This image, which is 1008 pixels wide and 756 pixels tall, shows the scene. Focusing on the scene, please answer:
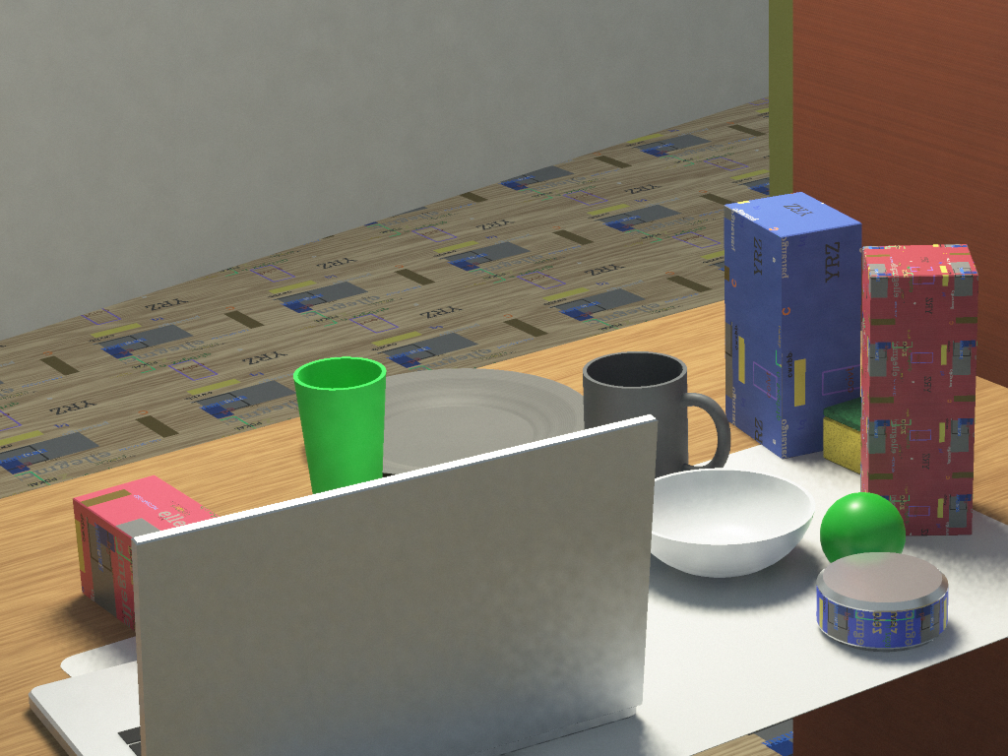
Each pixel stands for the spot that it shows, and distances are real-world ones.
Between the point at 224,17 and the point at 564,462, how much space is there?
3.626 metres

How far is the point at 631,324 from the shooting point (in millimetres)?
4820

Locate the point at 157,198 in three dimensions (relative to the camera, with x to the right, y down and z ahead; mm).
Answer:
(-648, -336, 5041)

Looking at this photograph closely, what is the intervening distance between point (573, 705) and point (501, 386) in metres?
0.568

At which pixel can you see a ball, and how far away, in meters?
(861, 527), 1.801 meters

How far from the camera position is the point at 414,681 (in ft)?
5.122

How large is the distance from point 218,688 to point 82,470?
283.3cm

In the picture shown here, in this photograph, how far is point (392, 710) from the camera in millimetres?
1562

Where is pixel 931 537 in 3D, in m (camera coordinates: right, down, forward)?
(0.300, 0.112, 1.889)

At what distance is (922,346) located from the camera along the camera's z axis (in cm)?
184.2

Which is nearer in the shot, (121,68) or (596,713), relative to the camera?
(596,713)

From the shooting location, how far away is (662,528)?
6.198 ft

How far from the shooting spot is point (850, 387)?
203.5 centimetres

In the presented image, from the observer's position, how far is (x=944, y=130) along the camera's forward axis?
2217 mm

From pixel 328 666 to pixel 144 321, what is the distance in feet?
11.364

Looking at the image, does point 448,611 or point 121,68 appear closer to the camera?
point 448,611

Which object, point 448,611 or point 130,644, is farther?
point 130,644

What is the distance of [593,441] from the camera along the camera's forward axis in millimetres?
1549
